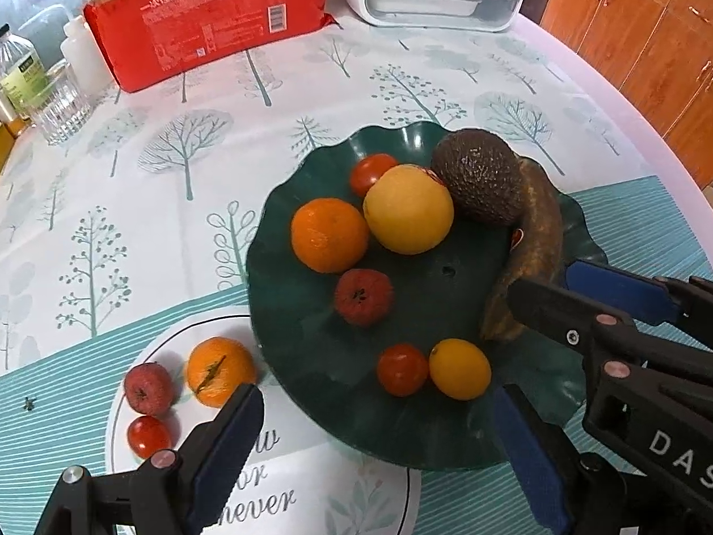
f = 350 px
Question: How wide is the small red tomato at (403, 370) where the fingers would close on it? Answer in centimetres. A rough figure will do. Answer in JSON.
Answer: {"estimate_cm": 3}

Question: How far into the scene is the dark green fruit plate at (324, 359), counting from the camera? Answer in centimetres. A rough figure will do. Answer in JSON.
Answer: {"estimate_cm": 19}

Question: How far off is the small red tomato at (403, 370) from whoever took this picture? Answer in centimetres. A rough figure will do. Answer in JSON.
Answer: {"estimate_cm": 18}

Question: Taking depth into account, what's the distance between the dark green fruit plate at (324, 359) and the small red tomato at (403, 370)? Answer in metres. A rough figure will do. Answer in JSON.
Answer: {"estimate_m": 0.04}

